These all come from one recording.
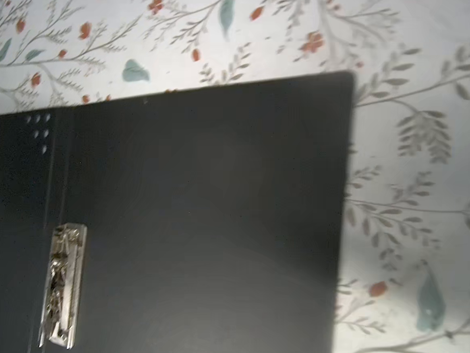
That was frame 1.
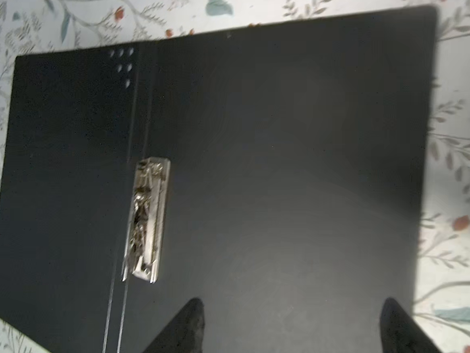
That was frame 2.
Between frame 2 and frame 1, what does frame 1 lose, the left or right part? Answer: left
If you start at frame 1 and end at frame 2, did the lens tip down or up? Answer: down
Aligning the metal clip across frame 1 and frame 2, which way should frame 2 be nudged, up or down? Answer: down
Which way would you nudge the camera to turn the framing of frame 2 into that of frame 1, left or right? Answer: right
